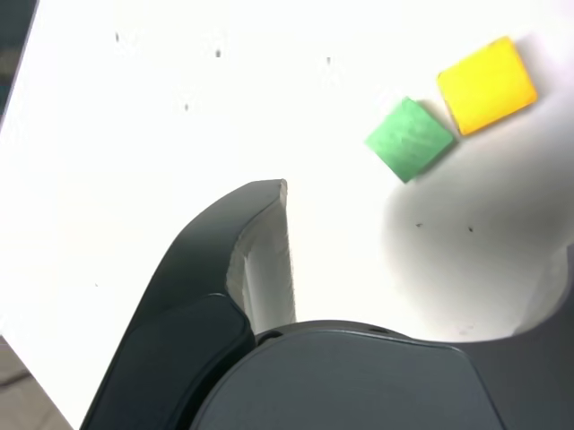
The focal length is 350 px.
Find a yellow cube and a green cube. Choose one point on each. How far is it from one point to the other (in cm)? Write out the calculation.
Yellow cube: at (487, 87), depth ≈ 20.0 cm
Green cube: at (409, 139), depth ≈ 22.0 cm
Offset across the image ≈ 4.6 cm
Depth offset = 22.0 - 20.0 = 2.0 cm
Total distance = √(offset across the image² + depth offset²) = √(4.6² + 2.0²) = 5.0 cm
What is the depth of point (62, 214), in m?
0.44
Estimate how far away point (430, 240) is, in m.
0.26
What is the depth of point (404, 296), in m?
0.28
